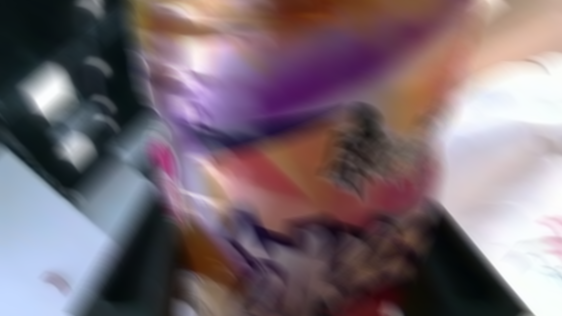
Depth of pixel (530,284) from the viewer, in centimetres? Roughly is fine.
37
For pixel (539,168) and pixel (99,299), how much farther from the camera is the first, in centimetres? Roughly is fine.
46
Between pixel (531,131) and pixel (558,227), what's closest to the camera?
pixel (558,227)
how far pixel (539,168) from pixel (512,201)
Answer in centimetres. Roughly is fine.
5
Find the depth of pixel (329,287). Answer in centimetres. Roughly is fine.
8
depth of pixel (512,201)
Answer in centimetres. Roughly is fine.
53
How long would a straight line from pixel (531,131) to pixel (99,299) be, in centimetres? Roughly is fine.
57
